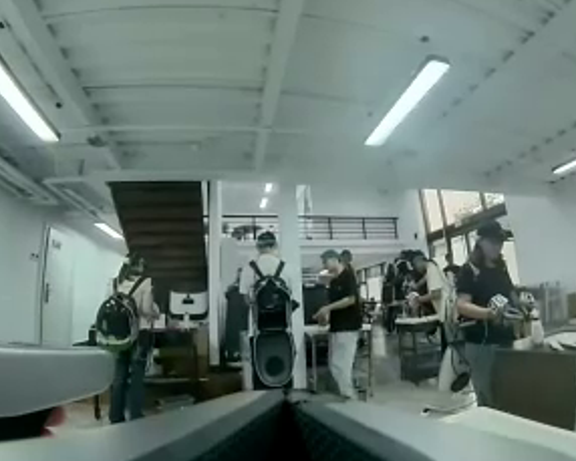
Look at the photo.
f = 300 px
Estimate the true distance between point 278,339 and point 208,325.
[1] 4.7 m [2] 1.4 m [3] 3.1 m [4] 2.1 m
2
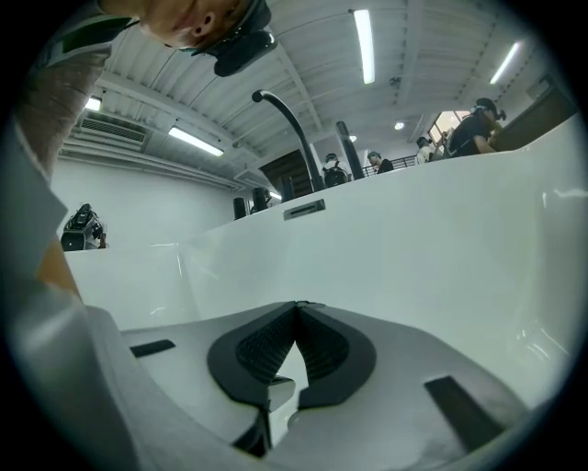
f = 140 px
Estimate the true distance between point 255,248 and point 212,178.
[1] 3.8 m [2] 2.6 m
1
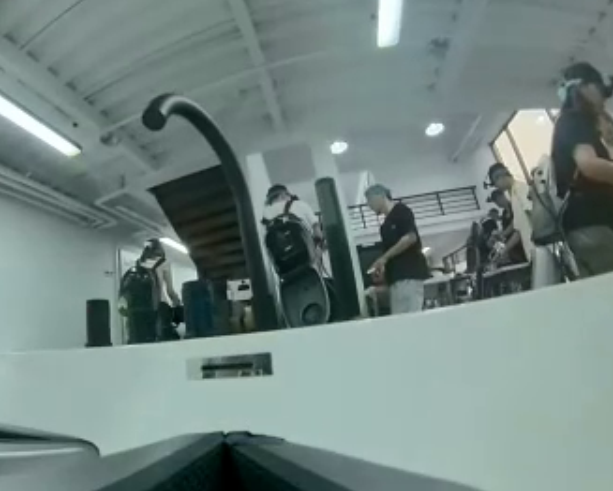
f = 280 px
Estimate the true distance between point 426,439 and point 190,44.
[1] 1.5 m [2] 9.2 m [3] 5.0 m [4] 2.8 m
4
